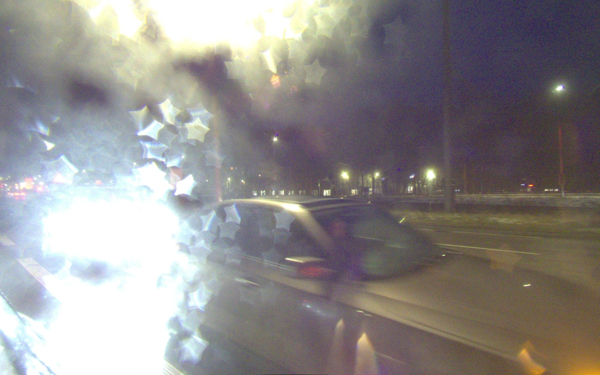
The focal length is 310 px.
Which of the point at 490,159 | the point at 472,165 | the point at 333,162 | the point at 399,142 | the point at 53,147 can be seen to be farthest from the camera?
the point at 333,162

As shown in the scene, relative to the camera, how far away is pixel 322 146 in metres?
61.0

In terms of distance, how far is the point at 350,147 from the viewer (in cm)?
6244

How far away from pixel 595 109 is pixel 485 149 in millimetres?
13064

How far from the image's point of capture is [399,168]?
172 ft

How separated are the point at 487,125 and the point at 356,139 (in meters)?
22.7

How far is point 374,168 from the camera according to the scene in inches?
2073

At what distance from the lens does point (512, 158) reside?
4345cm

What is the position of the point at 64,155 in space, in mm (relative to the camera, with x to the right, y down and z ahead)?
(-17787, -2290, 24002)

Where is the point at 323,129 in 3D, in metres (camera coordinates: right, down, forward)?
(5.89, -11.35, 64.20)

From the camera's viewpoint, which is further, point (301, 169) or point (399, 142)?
point (301, 169)

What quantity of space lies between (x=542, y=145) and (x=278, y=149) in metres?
44.0

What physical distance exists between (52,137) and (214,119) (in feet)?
73.0

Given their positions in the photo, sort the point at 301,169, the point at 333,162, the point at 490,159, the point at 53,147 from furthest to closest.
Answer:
1. the point at 333,162
2. the point at 301,169
3. the point at 490,159
4. the point at 53,147

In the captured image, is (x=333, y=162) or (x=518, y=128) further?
(x=333, y=162)

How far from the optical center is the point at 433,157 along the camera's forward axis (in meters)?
43.8

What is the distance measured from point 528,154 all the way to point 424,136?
15.5 metres

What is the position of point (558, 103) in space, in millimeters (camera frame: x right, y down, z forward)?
(37388, -11485, 44244)

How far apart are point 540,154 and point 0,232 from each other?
56.7m

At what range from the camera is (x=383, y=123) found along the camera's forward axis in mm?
50993

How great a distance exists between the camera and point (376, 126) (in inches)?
2087

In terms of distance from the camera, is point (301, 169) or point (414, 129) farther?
point (301, 169)

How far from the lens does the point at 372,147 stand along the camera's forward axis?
2006 inches
